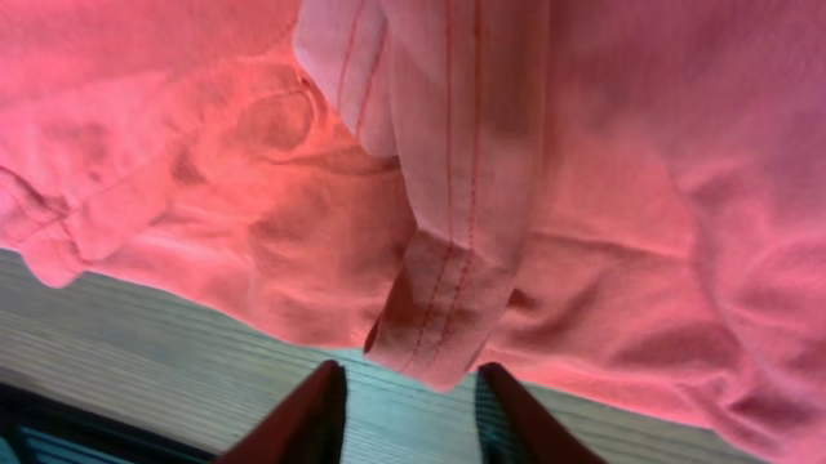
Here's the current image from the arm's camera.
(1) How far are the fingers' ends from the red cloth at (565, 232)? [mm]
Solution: That's about 66 mm.
